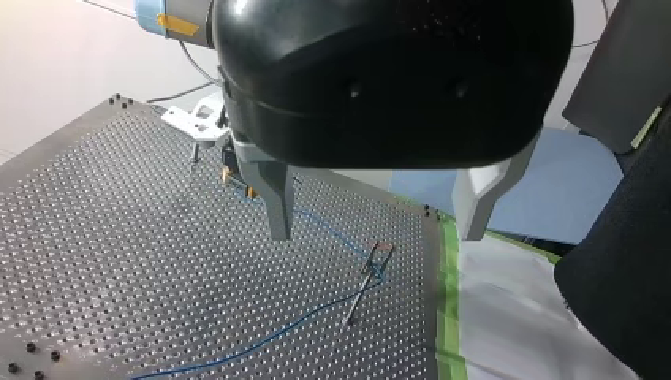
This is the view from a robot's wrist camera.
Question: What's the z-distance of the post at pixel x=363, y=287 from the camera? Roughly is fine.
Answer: 739 mm

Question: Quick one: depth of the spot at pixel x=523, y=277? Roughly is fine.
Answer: 1070 mm

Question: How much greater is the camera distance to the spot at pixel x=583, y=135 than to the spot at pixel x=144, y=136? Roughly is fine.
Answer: 504 mm

